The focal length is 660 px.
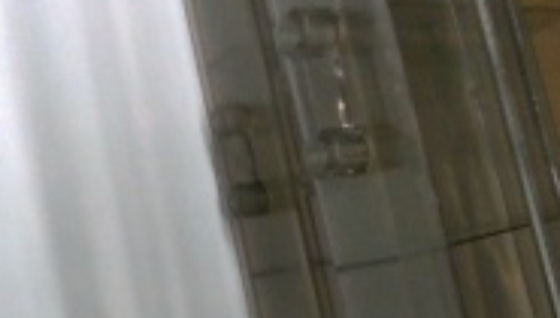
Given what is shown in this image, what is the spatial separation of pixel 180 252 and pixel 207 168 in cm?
3.1

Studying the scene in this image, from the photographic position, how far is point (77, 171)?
19.2cm

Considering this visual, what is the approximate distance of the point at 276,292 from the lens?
20.5cm

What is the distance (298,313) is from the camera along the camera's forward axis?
19.8 cm

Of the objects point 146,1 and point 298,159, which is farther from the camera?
point 146,1

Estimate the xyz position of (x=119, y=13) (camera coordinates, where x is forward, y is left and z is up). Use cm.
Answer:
(21.5, 5.3, 4.7)

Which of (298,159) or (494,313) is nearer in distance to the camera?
(494,313)

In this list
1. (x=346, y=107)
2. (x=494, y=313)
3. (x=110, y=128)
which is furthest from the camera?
(x=110, y=128)

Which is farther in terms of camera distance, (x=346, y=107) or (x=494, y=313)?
(x=346, y=107)

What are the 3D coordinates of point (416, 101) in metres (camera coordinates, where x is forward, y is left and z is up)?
(0.162, -0.031, 0.013)

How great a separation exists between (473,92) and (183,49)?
0.11 metres

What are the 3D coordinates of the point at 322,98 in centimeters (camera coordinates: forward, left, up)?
(18.5, -1.1, 1.6)

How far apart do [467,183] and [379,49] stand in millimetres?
40

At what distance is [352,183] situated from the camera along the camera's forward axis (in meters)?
0.18

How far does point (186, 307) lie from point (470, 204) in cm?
9.4

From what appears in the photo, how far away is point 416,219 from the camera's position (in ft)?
0.54

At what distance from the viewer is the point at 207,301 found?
20.7 cm

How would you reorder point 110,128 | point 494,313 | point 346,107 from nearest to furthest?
point 494,313, point 346,107, point 110,128

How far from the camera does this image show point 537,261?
0.14 meters

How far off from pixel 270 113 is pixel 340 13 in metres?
0.04

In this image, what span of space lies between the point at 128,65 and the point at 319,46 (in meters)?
0.07

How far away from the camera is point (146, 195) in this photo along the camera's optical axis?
20.4 centimetres

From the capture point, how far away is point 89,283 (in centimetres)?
18.5
